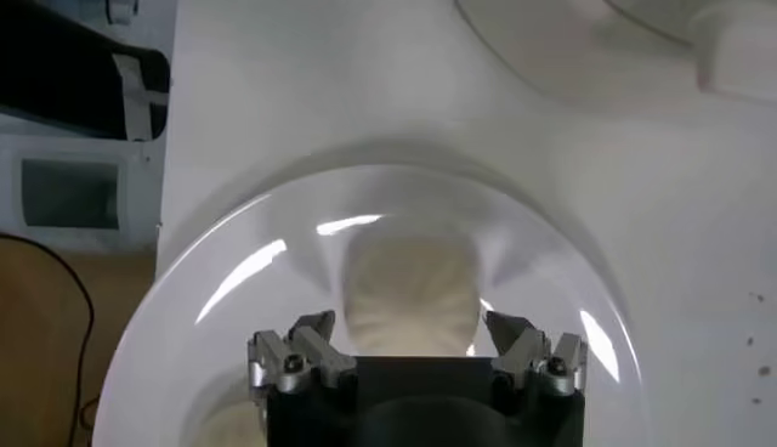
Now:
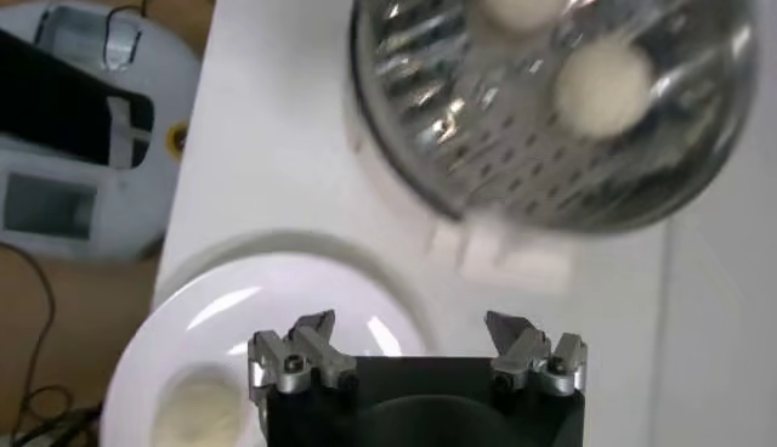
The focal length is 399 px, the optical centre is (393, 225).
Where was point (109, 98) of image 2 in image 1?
[116, 56]
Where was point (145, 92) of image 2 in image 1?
[154, 46]
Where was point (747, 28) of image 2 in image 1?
out of view
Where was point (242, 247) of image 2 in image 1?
[289, 170]
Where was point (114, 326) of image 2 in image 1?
hidden
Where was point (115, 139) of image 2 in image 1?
[129, 105]
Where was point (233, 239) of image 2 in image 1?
[274, 160]
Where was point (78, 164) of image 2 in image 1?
[93, 141]
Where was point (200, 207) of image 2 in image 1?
[215, 111]
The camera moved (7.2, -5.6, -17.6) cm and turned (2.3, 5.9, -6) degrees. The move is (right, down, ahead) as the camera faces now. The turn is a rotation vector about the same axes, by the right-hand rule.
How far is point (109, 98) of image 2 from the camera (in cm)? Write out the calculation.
Match in image 1: (116, 56)
Lens distortion: small
Without the rotation = (116, 56) rotated by (-2.3, -5.9, 6) degrees = (77, 30)
Disparity in y = 30 - 98 = -68 px
Pixels from centre = 30 - 225 = -195 px
Depth = (focal length · move down - pixels from centre · move ahead) / disparity = (399 · (-5.6) - (-195) · (-17.6)) / (-68) = (-2234.4 - 3432) / (-68) = -5666.4 / (-68) = 83.3 cm
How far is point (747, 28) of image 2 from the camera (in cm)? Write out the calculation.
Match in image 1: out of view, so can't triangulate
Depth by eye ≈ 28.8 cm
